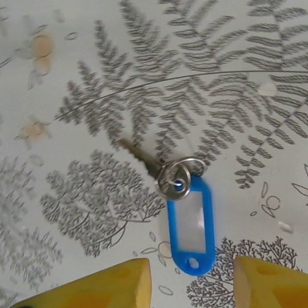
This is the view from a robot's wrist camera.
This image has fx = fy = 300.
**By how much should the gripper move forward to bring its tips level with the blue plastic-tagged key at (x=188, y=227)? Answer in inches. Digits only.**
1.8

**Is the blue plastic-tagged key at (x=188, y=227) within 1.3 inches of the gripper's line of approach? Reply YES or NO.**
YES

